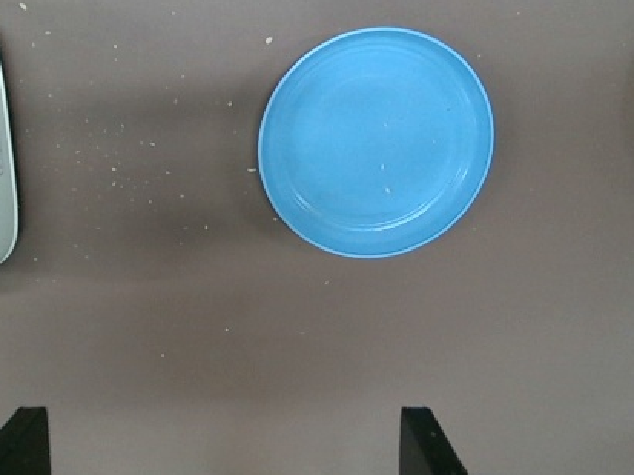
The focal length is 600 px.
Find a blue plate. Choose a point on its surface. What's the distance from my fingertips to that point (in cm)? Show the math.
Where the fingertips would meet: pixel (227, 419), depth ≈ 16.4 cm
Blue plate: pixel (376, 132), depth ≈ 51.2 cm
Ahead = object depth - fingertip depth = 51.2 - 16.4 = 34.8 cm
Right of the fingertips ≈ 10.7 cm
Down from the fingertips ≈ -11.5 cm
Total distance = √(ahead² + right² + down²) = √(34.8² + 10.7² + (-11.5)²) = 38.2 cm
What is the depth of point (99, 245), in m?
0.541
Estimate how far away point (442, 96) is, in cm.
50.1
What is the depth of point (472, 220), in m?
0.550
